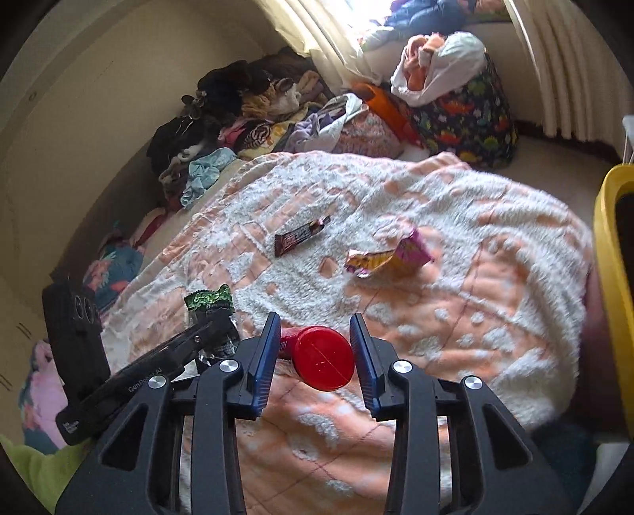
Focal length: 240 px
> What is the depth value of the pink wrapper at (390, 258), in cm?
The pink wrapper at (390, 258) appears at a camera distance of 18.9 centimetres.
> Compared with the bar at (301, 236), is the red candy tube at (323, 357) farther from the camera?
no
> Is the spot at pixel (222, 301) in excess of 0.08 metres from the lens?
yes
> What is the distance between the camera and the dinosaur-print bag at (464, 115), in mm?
Relative to the camera, the dinosaur-print bag at (464, 115) sits at a depth of 700 millimetres.
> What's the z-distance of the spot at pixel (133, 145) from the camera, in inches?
The estimated depth of the spot at pixel (133, 145) from the camera is 63.8 inches.
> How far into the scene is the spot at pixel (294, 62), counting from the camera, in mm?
The spot at pixel (294, 62) lies at roughly 1328 millimetres from the camera.
